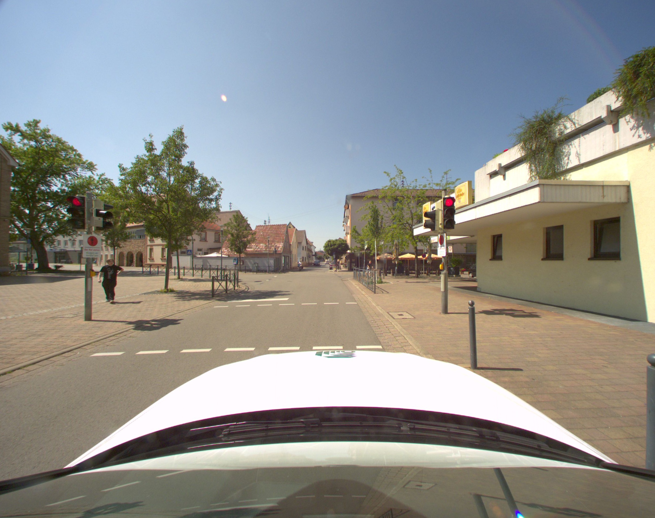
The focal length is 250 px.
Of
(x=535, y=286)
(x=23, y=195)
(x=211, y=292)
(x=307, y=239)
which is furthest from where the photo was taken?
(x=307, y=239)

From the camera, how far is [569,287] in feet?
22.7

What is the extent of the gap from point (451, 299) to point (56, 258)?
96.3 metres

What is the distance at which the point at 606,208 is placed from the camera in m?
5.99

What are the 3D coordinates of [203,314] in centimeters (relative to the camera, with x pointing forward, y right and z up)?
(712, -373, -164)

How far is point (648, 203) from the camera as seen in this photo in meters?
5.24

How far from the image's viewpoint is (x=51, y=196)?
2597 centimetres

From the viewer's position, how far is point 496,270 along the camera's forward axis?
382 inches

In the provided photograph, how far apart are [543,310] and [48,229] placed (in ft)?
138

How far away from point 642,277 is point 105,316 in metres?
13.1

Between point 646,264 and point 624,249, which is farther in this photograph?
point 624,249

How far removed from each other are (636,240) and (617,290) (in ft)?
3.86

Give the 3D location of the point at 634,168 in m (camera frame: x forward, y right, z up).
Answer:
(5.43, 6.71, 1.95)

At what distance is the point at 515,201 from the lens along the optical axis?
6162mm

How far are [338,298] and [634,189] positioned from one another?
26.9ft

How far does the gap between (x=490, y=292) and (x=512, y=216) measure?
360cm

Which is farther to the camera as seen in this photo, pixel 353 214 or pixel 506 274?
pixel 353 214

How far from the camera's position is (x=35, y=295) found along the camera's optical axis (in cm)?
1054

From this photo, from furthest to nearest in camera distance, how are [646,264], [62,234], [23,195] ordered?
[62,234]
[23,195]
[646,264]

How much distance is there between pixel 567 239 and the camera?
6.93 meters

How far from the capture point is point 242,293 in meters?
12.5

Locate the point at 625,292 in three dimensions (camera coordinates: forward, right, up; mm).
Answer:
(5600, 6711, -777)

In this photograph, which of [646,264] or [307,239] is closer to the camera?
[646,264]
